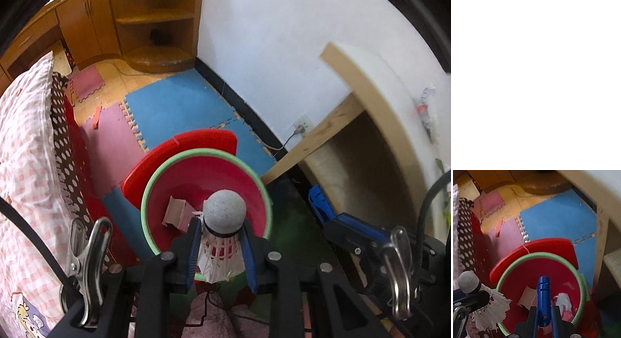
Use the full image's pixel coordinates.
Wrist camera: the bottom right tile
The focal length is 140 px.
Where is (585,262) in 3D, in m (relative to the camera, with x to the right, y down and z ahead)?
(0.306, 0.048, 0.848)

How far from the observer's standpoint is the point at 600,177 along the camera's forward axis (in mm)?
76

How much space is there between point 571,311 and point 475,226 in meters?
0.90

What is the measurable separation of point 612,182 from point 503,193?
1.68 m

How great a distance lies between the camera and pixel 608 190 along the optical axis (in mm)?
72

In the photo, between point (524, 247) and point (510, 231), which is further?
point (510, 231)

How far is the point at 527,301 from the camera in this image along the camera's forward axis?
468mm

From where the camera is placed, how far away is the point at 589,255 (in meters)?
0.86

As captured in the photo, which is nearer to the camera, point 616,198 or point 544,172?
point 616,198

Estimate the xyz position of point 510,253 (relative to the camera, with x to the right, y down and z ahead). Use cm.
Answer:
(-8.0, -0.2, 43.1)

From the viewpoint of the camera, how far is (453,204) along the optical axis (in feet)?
2.54

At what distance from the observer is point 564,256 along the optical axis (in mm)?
422

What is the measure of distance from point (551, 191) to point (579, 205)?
297 millimetres

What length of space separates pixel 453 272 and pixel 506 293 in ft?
0.92

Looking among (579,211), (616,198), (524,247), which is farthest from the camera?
(579,211)

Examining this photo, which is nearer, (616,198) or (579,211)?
(616,198)

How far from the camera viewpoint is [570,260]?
1.405ft

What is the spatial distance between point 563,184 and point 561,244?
3.105 ft

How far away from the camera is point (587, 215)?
100.3 centimetres

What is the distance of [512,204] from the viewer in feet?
4.47

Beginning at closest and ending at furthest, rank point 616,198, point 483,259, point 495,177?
point 616,198
point 483,259
point 495,177

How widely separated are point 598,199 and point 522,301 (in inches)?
17.13

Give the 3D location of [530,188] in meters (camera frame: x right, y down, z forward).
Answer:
(-0.071, -0.627, 1.255)
